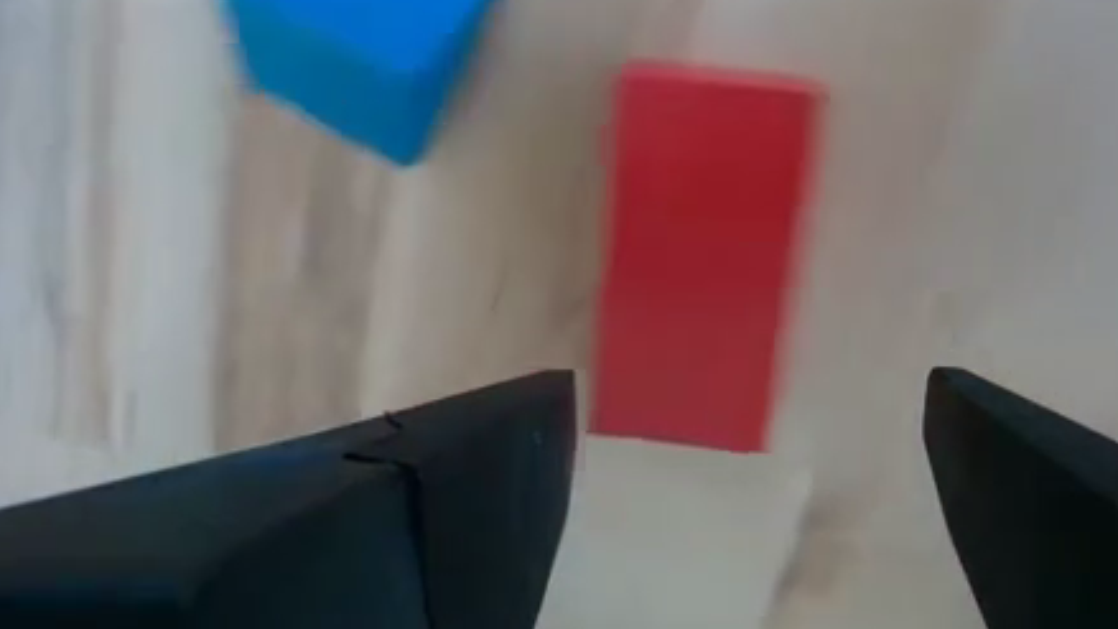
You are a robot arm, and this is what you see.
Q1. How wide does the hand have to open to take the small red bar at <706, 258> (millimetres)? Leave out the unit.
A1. 29

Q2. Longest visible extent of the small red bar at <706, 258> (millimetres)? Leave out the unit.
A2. 60

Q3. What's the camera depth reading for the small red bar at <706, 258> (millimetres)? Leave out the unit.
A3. 127

